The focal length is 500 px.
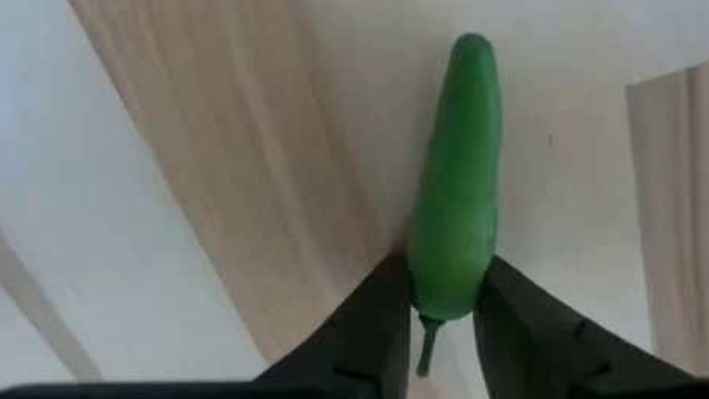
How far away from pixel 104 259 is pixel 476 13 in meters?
0.086

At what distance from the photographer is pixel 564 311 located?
7.5 cm

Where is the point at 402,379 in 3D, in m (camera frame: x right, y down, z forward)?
(0.008, 0.028, 0.077)

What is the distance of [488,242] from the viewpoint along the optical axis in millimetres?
92

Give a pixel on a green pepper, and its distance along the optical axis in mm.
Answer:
(456, 177), 86 mm

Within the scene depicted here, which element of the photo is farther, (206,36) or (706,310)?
(706,310)

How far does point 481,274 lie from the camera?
0.092 m

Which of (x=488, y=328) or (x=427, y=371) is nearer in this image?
(x=488, y=328)

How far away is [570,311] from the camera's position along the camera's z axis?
7.5 centimetres

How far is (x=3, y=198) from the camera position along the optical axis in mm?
99

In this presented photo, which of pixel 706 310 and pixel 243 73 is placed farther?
pixel 706 310

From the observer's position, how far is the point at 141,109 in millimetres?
91

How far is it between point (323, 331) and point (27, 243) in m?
0.068

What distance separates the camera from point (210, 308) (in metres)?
0.109

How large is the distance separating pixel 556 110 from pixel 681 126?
1.01 inches

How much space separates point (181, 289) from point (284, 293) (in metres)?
0.021

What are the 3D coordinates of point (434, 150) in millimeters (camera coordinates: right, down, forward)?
(14, -9, 88)

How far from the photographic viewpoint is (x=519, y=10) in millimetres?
83
